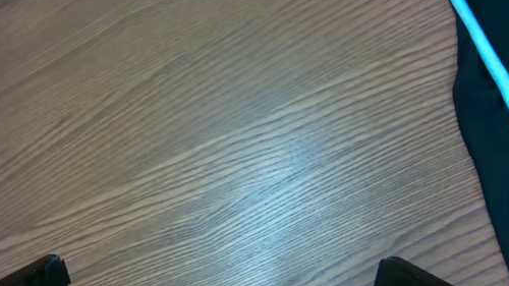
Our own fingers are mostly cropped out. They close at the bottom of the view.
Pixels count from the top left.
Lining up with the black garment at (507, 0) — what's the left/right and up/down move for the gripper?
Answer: 270 mm to the right, 73 mm up
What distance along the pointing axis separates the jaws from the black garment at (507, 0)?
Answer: 273 mm
